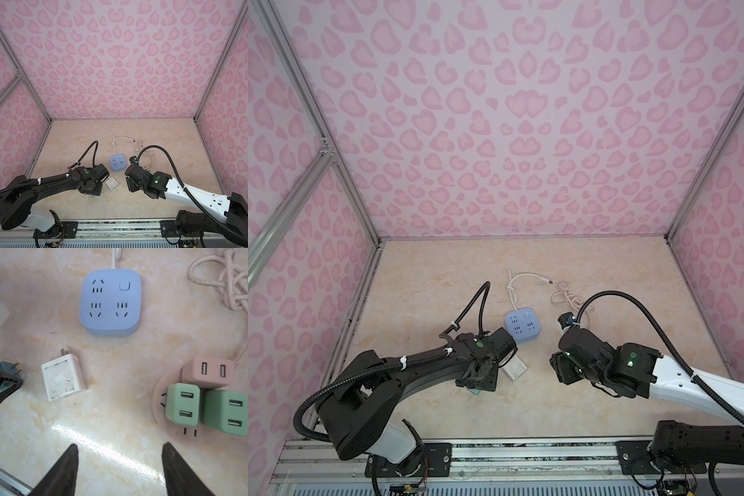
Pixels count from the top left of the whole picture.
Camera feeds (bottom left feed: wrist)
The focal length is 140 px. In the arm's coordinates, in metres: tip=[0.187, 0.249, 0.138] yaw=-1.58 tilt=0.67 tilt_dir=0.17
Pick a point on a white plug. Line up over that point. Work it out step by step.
White plug: pixel (63, 376)
Where the gripper would land: (130, 423)
Gap right in the picture ≈ -0.100 m
Gap up in the picture ≈ 0.066 m
Picture right, in the arm's axes = (cos(yaw), sin(yaw)) = (cos(-1.58), sin(-1.58)) = (-0.009, -1.000)
Picture up, in the arm's axes = (-sin(yaw), cos(yaw)) = (1.000, -0.009)
Move = gap right × picture right + gap up × picture up = -0.100 × (-0.009, -1.000) + 0.066 × (1.000, -0.009) = (0.067, 0.099) m
Target = tip + move = (0.187, 0.249) + (0.067, 0.099) = (0.254, 0.348) m
Distance to move = √(0.067² + 0.099²) = 0.120 m
Lined up already (within 0.02 m)? 0.120 ≥ 0.02, so no
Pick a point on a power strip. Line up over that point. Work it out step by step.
Power strip: pixel (110, 301)
Where the gripper would land: (130, 423)
Gap right in the picture ≈ -0.028 m
Gap up in the picture ≈ 0.177 m
Picture right, in the arm's axes = (cos(yaw), sin(yaw)) = (cos(-1.58), sin(-1.58)) = (-0.009, -1.000)
Picture up, in the arm's axes = (-sin(yaw), cos(yaw)) = (1.000, -0.009)
Move = gap right × picture right + gap up × picture up = -0.028 × (-0.009, -1.000) + 0.177 × (1.000, -0.009) = (0.177, 0.026) m
Target = tip + move = (0.187, 0.249) + (0.177, 0.026) = (0.364, 0.275) m
Distance to move = √(0.177² + 0.026²) = 0.179 m
Lined up already (within 0.02 m)? 0.179 ≥ 0.02, so no
